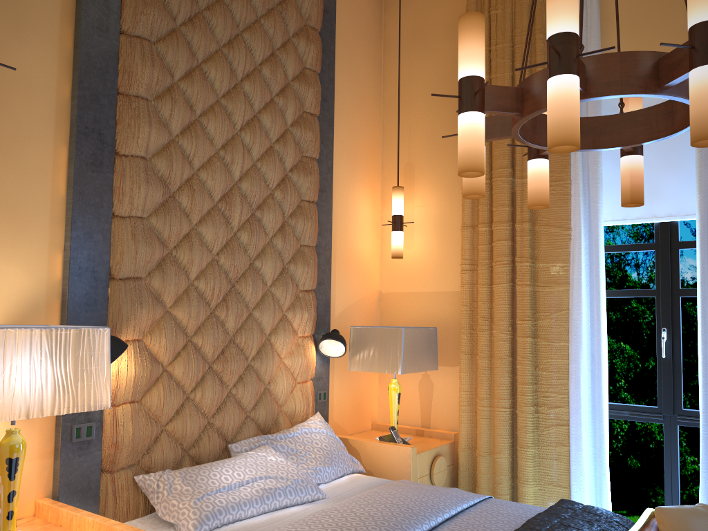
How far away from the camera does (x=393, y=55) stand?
4.90 m

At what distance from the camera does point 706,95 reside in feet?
5.23

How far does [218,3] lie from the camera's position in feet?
11.1

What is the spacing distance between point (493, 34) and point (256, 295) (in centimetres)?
241

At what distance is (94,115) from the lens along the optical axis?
2.79 metres

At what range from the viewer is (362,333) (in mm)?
4065

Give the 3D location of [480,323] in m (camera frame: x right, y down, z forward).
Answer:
(0.85, 0.30, 4.09)

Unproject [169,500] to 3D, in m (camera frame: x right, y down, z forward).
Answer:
(-0.82, 0.99, 2.73)

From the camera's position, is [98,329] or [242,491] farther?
[242,491]

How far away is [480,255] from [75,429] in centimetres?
265

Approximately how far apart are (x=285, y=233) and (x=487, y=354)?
60.8 inches

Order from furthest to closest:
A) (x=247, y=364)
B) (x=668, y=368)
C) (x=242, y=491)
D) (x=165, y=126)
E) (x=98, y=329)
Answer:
(x=668, y=368) → (x=247, y=364) → (x=165, y=126) → (x=242, y=491) → (x=98, y=329)

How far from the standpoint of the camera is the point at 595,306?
3805 mm

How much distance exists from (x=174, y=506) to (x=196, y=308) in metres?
0.98

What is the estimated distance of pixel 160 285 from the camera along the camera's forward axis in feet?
9.90

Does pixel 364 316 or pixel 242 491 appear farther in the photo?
pixel 364 316

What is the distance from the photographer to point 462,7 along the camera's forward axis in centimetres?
457

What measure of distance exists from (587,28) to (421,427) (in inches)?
116

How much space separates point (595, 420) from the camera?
148 inches

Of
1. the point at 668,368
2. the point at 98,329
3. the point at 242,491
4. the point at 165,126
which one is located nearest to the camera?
the point at 98,329

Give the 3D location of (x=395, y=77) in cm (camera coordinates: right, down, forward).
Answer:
(33, -160, 488)

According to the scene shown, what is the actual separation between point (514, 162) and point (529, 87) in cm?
217

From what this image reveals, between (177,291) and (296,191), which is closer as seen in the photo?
(177,291)
